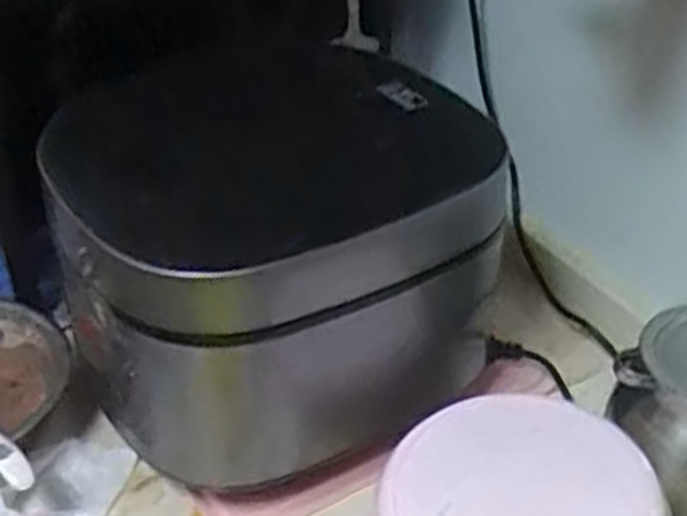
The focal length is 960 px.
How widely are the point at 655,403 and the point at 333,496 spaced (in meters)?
0.23

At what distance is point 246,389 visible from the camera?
59.0 cm

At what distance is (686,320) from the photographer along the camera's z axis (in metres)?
0.63

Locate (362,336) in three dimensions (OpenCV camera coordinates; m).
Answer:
(0.012, 0.050, 0.613)

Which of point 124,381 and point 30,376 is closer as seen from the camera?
point 124,381

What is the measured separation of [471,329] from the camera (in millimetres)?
745

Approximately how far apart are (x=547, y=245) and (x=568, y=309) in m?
0.07

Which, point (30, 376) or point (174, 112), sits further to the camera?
point (174, 112)

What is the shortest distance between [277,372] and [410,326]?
101 millimetres

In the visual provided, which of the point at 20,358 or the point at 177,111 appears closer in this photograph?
the point at 20,358

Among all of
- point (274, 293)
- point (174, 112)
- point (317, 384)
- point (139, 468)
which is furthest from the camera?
point (174, 112)

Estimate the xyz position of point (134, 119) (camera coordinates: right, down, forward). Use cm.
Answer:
(-17.5, -11.5, 81.8)

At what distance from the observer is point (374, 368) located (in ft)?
2.12

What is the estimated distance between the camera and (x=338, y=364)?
0.62 metres

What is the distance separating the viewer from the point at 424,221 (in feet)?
1.90

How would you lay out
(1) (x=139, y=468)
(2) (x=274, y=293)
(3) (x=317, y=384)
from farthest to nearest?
1. (1) (x=139, y=468)
2. (3) (x=317, y=384)
3. (2) (x=274, y=293)

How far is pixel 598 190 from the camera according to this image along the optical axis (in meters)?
0.82

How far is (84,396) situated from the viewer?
681mm

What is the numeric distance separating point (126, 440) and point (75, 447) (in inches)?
1.93

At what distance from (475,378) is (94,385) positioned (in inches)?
11.00

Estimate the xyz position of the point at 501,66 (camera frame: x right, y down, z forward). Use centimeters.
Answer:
(15.6, -18.8, 95.6)

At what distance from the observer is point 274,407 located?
0.62 m

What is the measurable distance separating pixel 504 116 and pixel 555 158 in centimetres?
9.9
